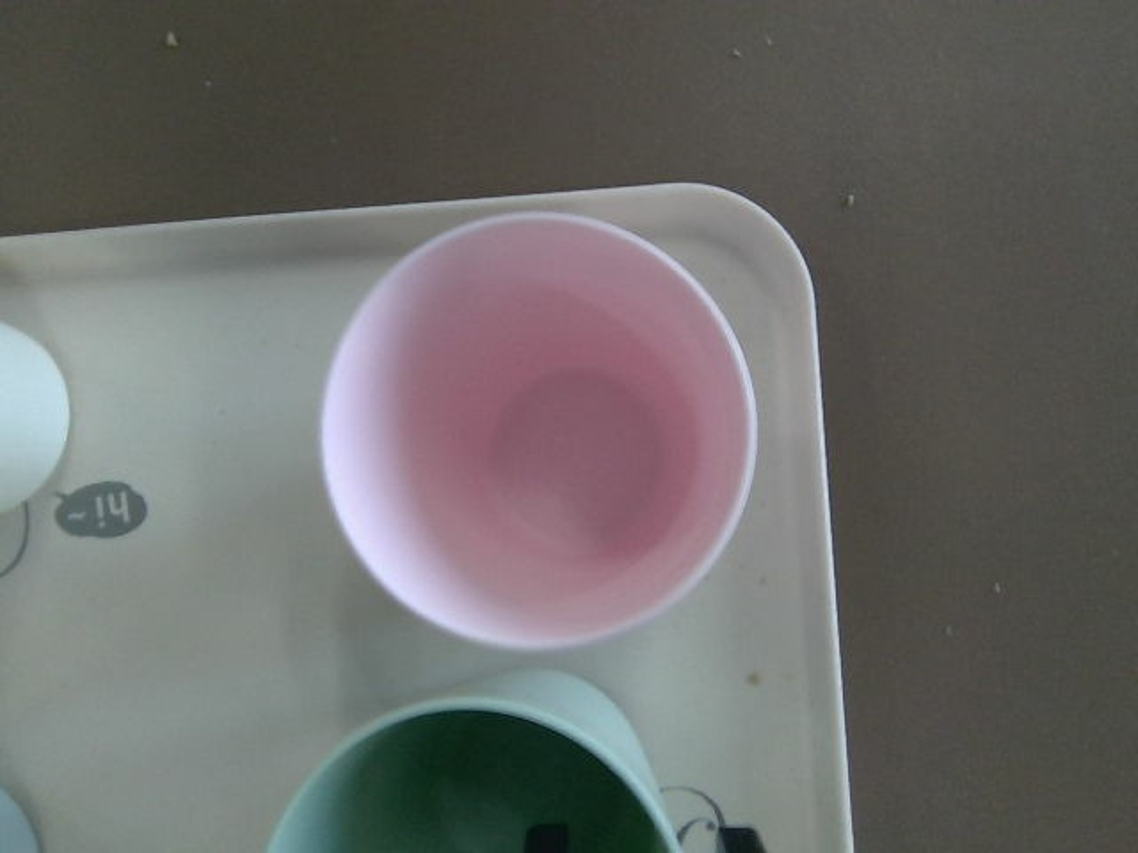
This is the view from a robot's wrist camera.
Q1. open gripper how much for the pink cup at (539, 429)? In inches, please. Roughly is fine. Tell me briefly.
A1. I'd say 3 inches.

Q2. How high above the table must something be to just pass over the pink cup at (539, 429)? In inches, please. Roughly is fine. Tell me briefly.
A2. It reaches 3 inches.

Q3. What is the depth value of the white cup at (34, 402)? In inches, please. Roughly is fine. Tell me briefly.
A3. Looks like 9 inches.

